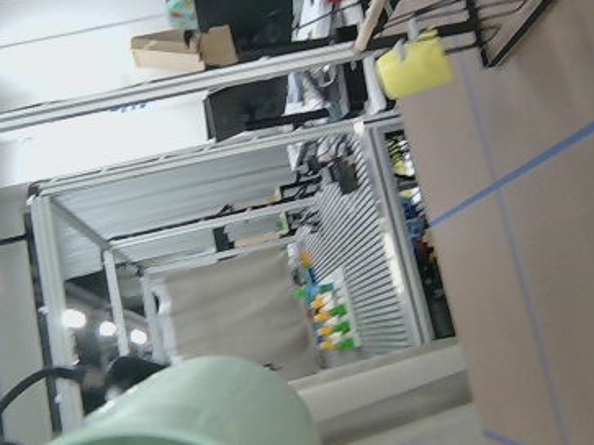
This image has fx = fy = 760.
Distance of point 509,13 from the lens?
927 mm.
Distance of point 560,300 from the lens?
998 mm.
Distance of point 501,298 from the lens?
1220 mm.
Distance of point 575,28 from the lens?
802 mm.
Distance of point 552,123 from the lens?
906 mm.
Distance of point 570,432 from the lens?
1068 mm.
